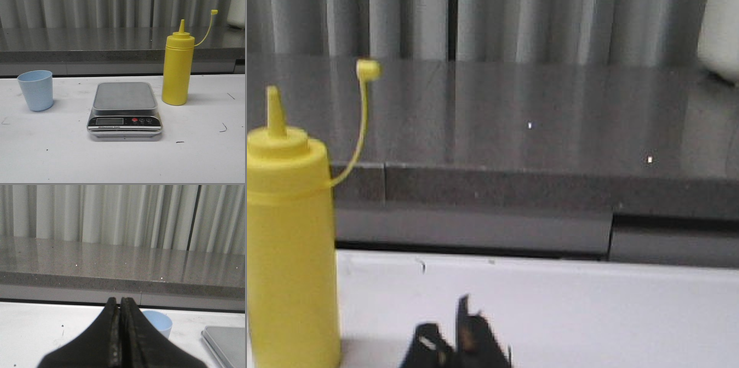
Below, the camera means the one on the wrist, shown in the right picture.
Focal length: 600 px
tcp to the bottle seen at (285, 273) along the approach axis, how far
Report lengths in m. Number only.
0.246
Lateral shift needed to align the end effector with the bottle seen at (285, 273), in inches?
4.2 left
